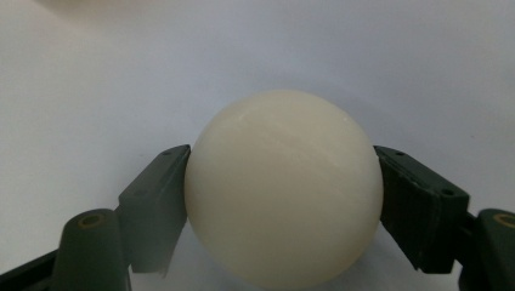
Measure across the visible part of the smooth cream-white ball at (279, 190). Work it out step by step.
Real span: about 5.9 cm
Endpoints: (185, 190), (381, 190)
Apparent span = 381 - 185 = 196 px
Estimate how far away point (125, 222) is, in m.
0.065
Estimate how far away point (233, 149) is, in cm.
7.4
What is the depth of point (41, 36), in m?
0.144
